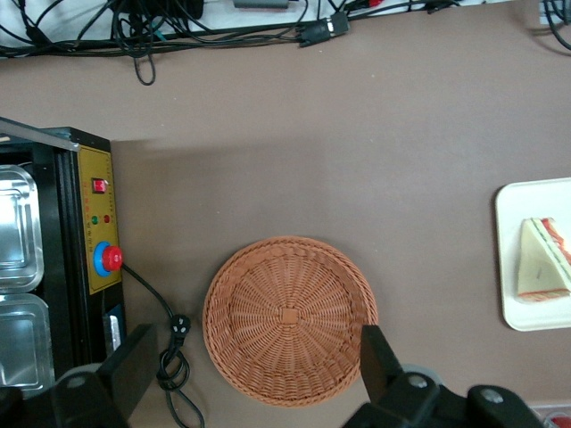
Estimate depth: the spot at <306, 75>.
Answer: From the lens, the spot at <306, 75> is about 61.2 cm away.
Give me the depth of the tray seen at <510, 307>.
Answer: As far as I can tell, the tray seen at <510, 307> is 62.0 cm from the camera.
How far is the basket seen at <291, 316> from where the picture was taken?
Answer: In this image, the depth of the basket seen at <291, 316> is roughly 61.5 cm.
If I drew a straight line from the sandwich seen at <540, 268> to the basket seen at <291, 316>, how long would it be?
Answer: The segment joining the sandwich seen at <540, 268> and the basket seen at <291, 316> has a length of 42.5 cm.
From where this photo was taken, how far away is the sandwich seen at <540, 268>?
Answer: The z-distance from the camera to the sandwich seen at <540, 268> is 57.1 cm.
The spot at <108, 351>: less than 100 cm from camera?
Answer: Yes
Guess how far the spot at <239, 65> is from the lens.
Answer: The spot at <239, 65> sits 61.4 cm from the camera.
Estimate depth: the spot at <457, 226>.
Answer: From the viewpoint of this photo, the spot at <457, 226> is 61.8 cm away.
